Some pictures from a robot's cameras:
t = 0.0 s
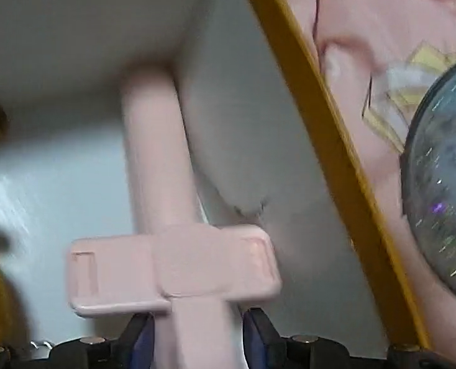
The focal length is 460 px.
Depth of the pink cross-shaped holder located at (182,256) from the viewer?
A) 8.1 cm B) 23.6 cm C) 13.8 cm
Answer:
C
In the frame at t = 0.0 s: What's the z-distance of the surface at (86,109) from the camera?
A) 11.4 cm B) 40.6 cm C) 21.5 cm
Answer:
C
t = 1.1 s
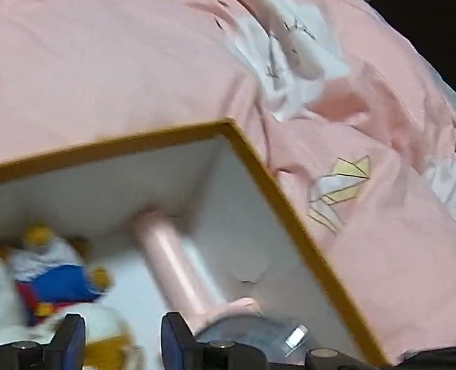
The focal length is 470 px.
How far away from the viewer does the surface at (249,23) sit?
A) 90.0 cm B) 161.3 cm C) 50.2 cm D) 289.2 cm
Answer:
C
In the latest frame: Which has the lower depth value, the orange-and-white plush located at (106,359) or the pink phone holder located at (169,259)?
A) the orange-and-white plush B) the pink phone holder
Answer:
A
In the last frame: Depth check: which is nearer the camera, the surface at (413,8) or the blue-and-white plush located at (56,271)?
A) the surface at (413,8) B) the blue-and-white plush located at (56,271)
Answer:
B
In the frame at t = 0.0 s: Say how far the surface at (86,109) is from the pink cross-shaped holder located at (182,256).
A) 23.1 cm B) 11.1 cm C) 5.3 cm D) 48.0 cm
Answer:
B
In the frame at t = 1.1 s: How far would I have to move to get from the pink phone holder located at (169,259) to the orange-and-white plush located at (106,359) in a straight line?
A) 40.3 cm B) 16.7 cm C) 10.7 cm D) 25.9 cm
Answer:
C
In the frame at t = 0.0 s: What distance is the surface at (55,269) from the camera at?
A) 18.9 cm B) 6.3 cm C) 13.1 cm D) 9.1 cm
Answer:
A
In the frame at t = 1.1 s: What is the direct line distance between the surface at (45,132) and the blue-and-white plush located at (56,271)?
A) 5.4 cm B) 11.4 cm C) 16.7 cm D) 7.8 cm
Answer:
B
